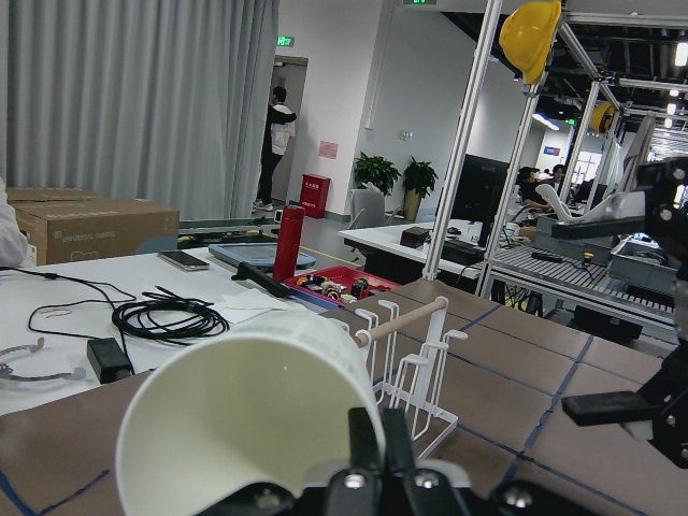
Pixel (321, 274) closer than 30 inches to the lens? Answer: nope
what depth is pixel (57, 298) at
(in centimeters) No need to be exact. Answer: 107 centimeters
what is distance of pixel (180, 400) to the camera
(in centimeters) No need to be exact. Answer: 18 centimeters
